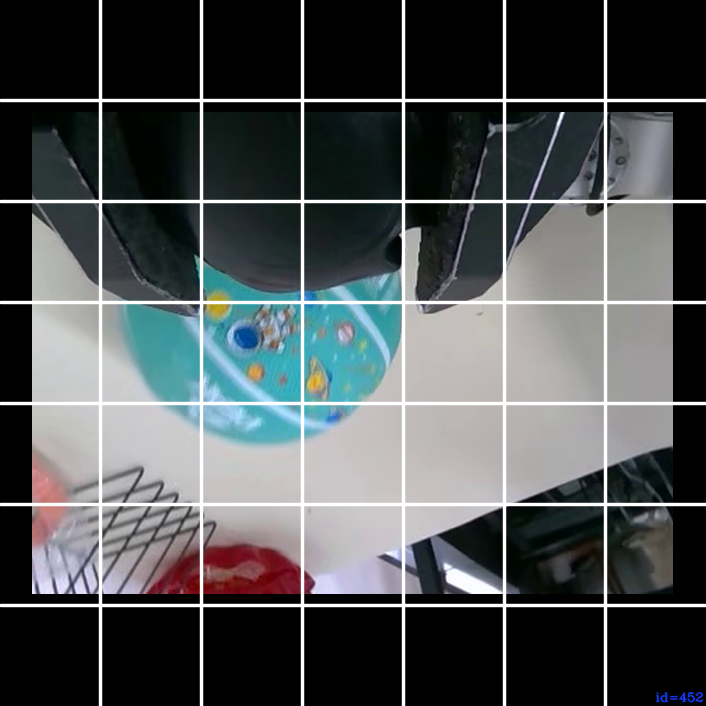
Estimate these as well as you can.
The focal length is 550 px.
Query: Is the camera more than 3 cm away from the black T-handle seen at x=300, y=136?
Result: yes
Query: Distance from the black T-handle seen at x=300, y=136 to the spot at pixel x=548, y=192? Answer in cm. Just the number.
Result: 3.0
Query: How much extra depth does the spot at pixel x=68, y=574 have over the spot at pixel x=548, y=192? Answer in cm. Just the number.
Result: 57.9
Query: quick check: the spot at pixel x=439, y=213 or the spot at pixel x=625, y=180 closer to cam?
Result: spot at pixel x=439, y=213
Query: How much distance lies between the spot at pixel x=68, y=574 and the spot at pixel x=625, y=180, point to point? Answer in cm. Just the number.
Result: 69.1
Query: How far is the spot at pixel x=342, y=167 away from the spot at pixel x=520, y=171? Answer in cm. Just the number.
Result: 2.1
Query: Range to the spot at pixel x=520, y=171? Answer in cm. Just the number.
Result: 6.0
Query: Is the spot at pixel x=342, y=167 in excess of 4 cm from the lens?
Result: yes
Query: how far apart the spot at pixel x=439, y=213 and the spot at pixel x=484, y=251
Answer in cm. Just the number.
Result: 1.0
